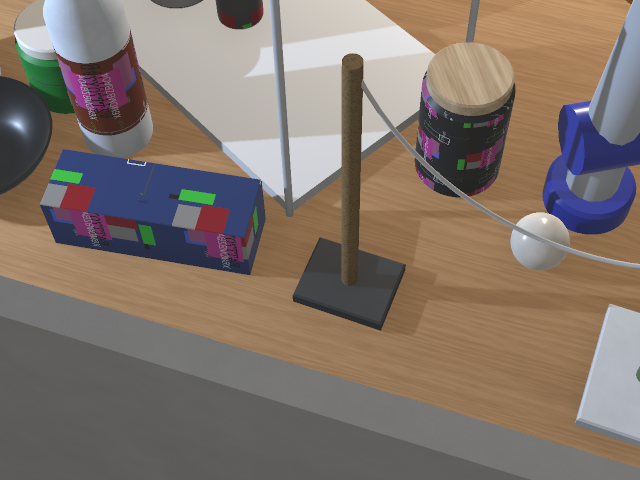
I need the actual distance from the surface at (265,117) to the box at (155,211), not the on-screen one.
(1) 7.6 in
(2) 33.5 in
(3) 20.5 in
(4) 12.5 in
(1) 7.6 in
Quick one: depth of the surface at (265,117)?
(1) 44.8 in
(2) 24.2 in
(1) 44.8 in
Find the depth of the ball at (536,250).
(1) 81.2 in
(2) 39.6 in
(2) 39.6 in
Please verify whether the lens is less than 30 in from the box at (155,211).
(1) Yes
(2) No
(2) No
Please report the distance between the lens and the jar at (464,117).
(1) 19.7 in
(2) 38.9 in
(2) 38.9 in
In three-dimensional space, how far apart are the ball at (536,250) and the jar at (464,117)?
(1) 3.9 in
(2) 5.7 in
(2) 5.7 in
How far from the camera would you say the surface at (156,35) is?
(1) 28.7 in
(2) 47.5 in
(2) 47.5 in
Compute the depth of the surface at (109,157) in camera coordinates.
(1) 67.7 in
(2) 41.1 in
(2) 41.1 in
